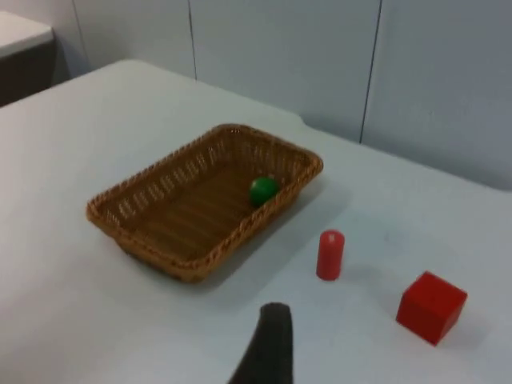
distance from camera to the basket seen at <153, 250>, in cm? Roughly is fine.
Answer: From where the picture was taken, the basket seen at <153, 250> is about 54cm away.
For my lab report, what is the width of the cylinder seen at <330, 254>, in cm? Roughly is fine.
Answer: Side to side, the width of the cylinder seen at <330, 254> is about 3cm.
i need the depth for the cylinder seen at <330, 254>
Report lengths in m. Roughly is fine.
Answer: The estimated depth of the cylinder seen at <330, 254> from the camera is 0.56m.
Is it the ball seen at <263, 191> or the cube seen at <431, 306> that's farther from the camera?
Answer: Comparing how far the ball seen at <263, 191> and the cube seen at <431, 306> are from the camera, the farther is the ball.
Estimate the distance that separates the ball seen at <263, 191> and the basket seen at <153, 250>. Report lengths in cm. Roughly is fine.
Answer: The distance from the ball seen at <263, 191> to the basket seen at <153, 250> is 18cm.
